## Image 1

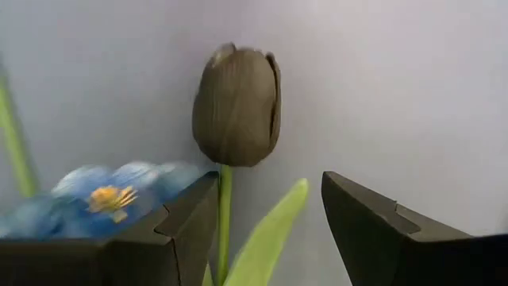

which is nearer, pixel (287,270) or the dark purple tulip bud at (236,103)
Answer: dark purple tulip bud at (236,103)
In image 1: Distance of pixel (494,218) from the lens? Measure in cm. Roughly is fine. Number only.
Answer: 13
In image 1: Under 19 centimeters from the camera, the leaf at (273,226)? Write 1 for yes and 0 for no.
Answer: 1
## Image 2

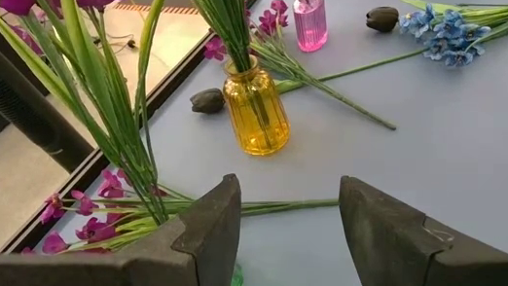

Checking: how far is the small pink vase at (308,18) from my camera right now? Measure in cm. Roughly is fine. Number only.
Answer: 45
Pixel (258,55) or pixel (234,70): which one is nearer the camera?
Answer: pixel (234,70)
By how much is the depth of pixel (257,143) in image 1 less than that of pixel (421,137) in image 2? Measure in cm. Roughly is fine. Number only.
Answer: 24
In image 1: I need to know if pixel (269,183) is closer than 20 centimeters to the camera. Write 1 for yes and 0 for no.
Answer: 1
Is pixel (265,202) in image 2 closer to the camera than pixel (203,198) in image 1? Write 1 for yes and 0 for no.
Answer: 0
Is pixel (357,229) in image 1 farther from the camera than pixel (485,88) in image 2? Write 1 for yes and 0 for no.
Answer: 0
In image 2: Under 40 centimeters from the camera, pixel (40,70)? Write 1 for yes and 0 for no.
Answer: 1
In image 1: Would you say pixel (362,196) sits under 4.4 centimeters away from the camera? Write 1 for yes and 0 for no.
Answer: 0
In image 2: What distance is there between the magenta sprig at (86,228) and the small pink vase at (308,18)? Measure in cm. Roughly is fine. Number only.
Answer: 39
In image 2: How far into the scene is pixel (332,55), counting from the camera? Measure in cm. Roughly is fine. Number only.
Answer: 46
